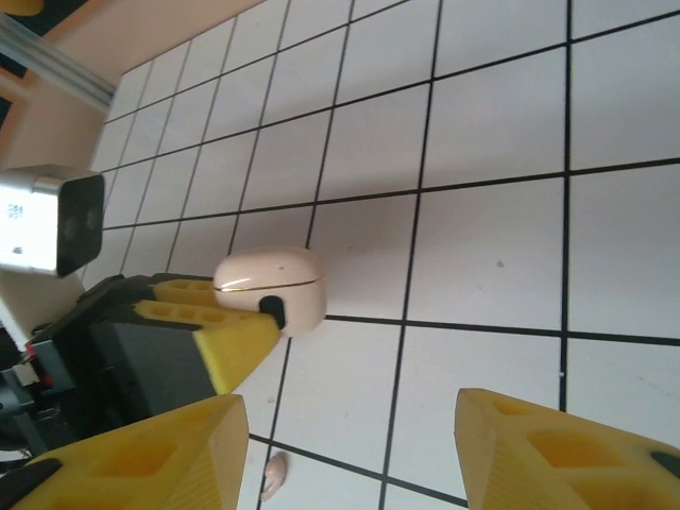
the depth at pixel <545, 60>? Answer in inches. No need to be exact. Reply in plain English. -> Depth: 11 in.
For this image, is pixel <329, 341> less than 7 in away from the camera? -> No
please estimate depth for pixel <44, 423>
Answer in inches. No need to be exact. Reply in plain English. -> 6 in or so.
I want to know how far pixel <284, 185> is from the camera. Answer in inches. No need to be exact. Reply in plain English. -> About 16 in from the camera.
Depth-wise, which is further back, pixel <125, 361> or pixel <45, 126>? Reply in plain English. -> It would be pixel <45, 126>.
